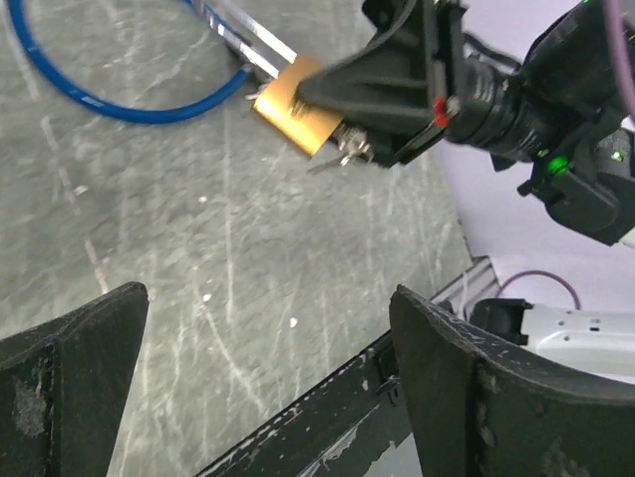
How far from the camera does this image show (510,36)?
695 millimetres

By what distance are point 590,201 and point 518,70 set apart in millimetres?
104

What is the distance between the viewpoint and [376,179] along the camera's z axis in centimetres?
62.5

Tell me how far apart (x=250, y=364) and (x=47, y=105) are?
288mm

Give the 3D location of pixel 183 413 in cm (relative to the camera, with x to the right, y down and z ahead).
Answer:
(-11.4, 14.9, 35.6)

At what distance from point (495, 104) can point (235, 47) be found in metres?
0.303

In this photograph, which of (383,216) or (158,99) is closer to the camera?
(158,99)

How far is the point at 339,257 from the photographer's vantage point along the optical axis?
1.754ft

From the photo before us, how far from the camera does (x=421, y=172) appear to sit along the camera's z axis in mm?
720

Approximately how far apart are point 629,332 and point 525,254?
35.8cm

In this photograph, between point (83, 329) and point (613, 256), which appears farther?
point (613, 256)

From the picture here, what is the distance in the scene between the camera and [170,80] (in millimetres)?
417

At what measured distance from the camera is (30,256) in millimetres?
299

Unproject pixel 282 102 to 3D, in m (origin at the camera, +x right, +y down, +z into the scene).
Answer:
(-0.020, -0.077, 0.243)

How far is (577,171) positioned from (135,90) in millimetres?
367

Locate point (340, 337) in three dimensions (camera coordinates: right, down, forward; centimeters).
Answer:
(2.6, 11.6, 50.7)

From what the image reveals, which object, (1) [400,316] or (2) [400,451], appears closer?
(1) [400,316]

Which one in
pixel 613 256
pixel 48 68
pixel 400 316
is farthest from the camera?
pixel 613 256

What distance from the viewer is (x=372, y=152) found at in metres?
0.290

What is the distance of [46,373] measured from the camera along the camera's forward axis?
8.2 centimetres

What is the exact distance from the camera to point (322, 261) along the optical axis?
0.512 m

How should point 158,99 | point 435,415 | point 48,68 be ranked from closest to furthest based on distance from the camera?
point 435,415 < point 48,68 < point 158,99

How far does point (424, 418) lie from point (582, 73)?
0.257 m
